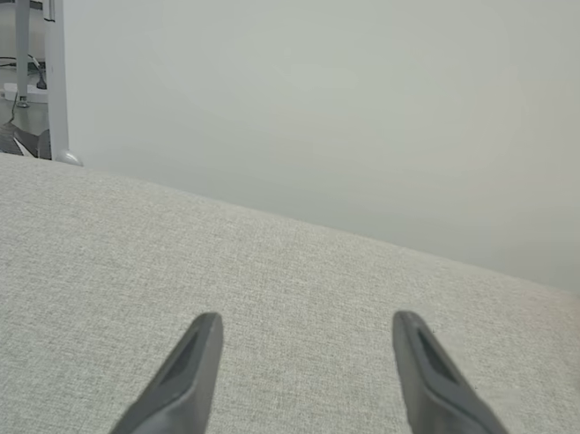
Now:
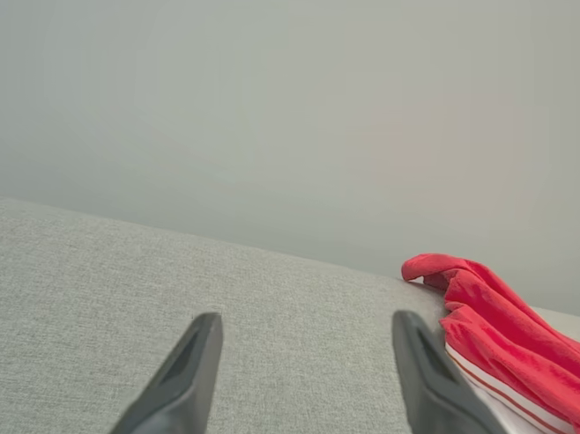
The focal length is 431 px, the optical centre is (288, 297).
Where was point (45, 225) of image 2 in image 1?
[188, 212]
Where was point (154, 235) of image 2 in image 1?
[290, 226]
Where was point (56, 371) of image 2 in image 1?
[219, 373]
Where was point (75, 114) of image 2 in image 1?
[204, 98]
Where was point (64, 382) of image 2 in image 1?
[228, 387]
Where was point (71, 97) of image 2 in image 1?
[202, 80]
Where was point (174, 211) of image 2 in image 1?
[291, 198]
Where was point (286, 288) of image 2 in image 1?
[433, 292]
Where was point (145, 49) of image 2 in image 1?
[280, 29]
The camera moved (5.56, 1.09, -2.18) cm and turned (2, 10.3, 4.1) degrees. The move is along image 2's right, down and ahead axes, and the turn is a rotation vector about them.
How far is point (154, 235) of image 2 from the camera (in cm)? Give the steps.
In image 1: (290, 226)
Lens distortion: small
With the camera's turn undone = (290, 226) rotated by (-2, -10.3, -4.1) degrees = (207, 243)
Parallax in x = 207 − 154 = 53 px
Pixels from centre = 207 − 288 = -81 px
Depth = (focal length × move right − pixels from centre × move ahead) / parallax = (431 × 5.56 − (-81) × (-2.18)) / 53 = (2396.36 − 176.58) / 53 = 2219.78 / 53 = 41.9 cm
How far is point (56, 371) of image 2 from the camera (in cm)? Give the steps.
In image 1: (219, 373)
Lens distortion: small
With the camera's turn undone = (219, 373) rotated by (-2, -10.3, -4.1) degrees = (142, 400)
Parallax in x = 142 − 56 = 86 px
Pixels from centre = 142 − 288 = -146 px
Depth = (focal length × move right − pixels from centre × move ahead) / parallax = (431 × 5.56 − (-146) × (-2.18)) / 86 = (2396.36 − 318.28) / 86 = 2078.08 / 86 = 24.2 cm
